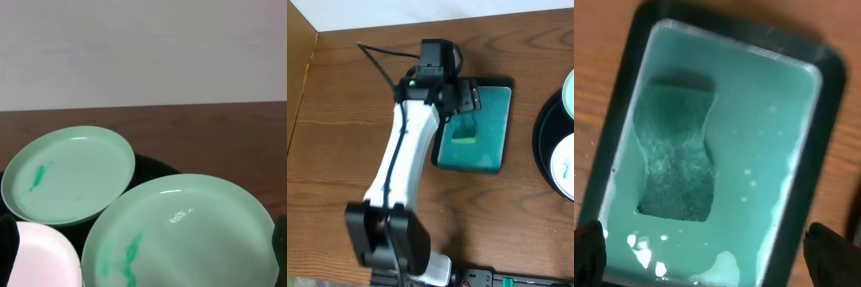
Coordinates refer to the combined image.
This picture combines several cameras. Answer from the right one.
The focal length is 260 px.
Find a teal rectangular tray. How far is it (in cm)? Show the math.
Location: (811, 135)
Endpoints: (602, 132), (812, 197)
Size in the image = √((812 - 602)² + (197 - 132)²) = 220 px
True size ≈ 20.0 cm
Depth = focal length · true size / size in the image = 260 · 20.0 / 220 = 23.6 cm
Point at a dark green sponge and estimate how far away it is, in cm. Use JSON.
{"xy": [677, 151], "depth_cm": 22.4}
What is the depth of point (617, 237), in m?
0.248
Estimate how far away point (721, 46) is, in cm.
24.5
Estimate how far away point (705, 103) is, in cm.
22.3
